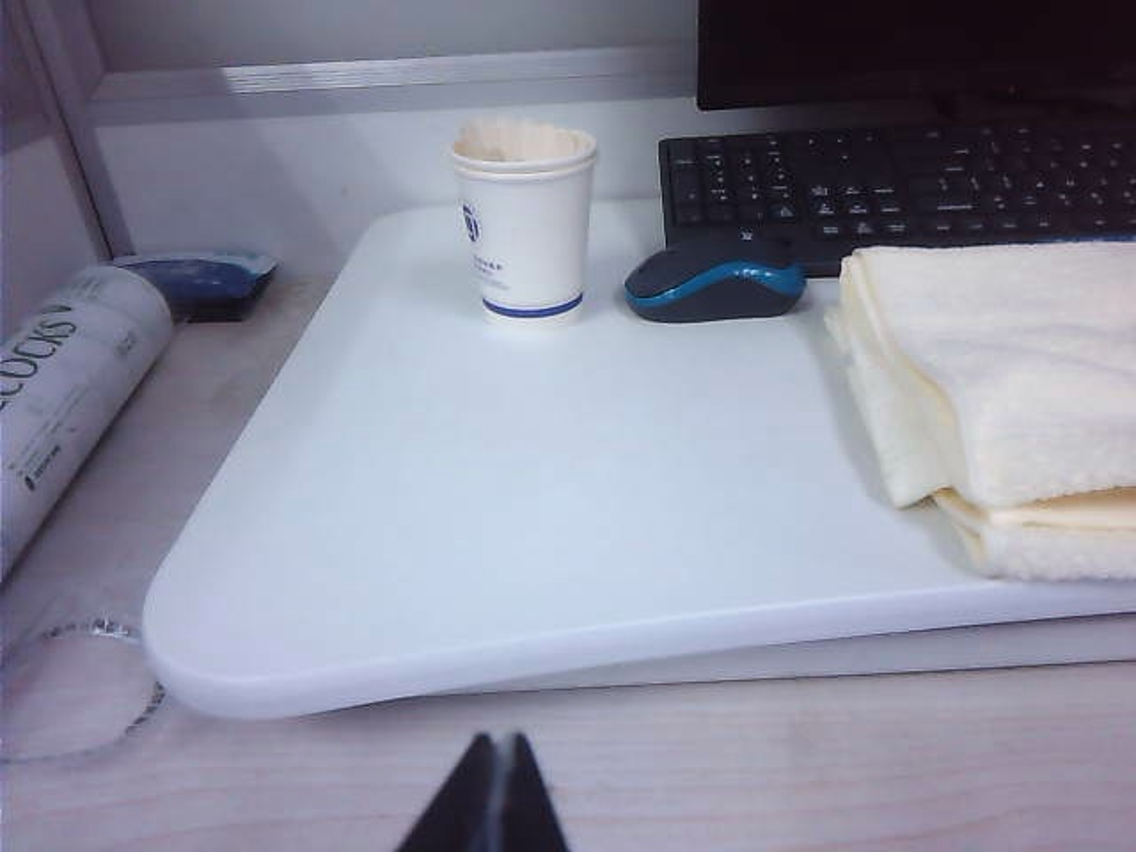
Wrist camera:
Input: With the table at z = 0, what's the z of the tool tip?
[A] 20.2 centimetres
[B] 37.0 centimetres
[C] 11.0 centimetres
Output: C
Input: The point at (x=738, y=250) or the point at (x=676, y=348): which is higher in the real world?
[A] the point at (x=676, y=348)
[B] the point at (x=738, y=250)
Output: B
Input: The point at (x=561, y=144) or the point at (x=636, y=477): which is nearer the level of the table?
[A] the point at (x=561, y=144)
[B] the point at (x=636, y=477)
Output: B
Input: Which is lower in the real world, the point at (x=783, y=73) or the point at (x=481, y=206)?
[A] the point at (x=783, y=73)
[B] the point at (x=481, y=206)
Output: B
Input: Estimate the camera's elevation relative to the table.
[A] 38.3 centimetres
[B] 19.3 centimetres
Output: B
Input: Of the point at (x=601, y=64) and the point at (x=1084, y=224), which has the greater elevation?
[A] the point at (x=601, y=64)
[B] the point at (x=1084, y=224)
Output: A
